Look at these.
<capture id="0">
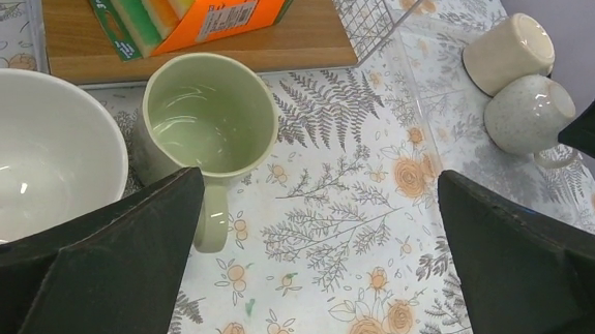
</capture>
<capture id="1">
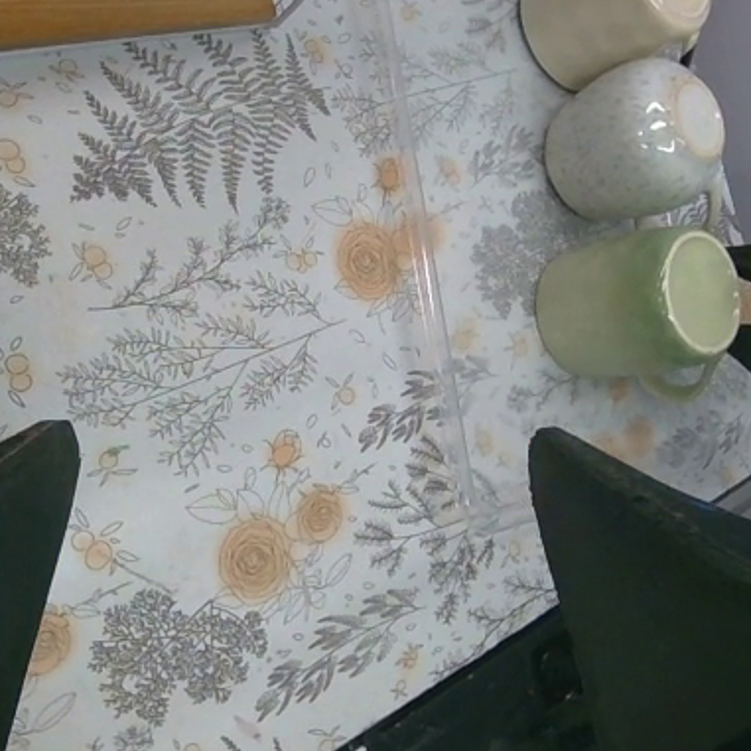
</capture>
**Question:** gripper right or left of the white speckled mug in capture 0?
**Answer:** left

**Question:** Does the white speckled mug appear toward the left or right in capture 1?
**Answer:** right

